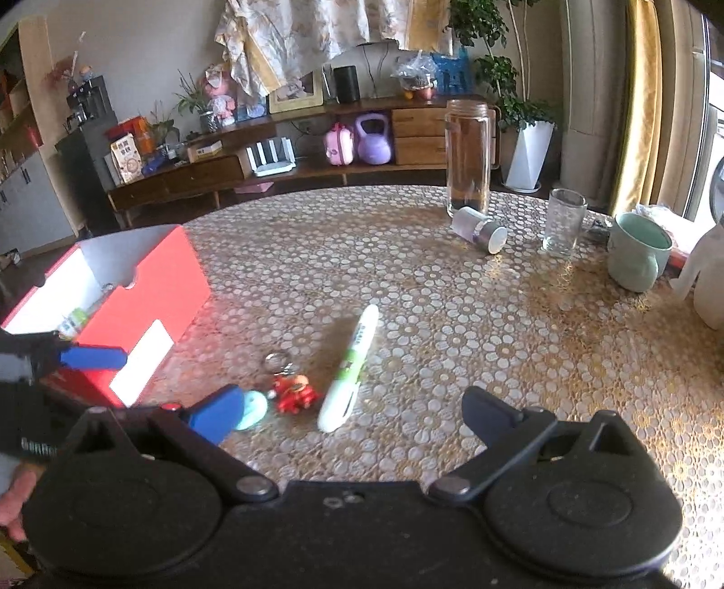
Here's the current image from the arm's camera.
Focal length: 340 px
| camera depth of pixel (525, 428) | 7.6 cm. |
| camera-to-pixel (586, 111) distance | 111.5 cm. |
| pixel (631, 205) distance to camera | 112.8 cm. |
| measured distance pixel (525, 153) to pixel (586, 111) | 41.4 cm. |
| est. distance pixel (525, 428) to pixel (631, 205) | 171.9 cm. |
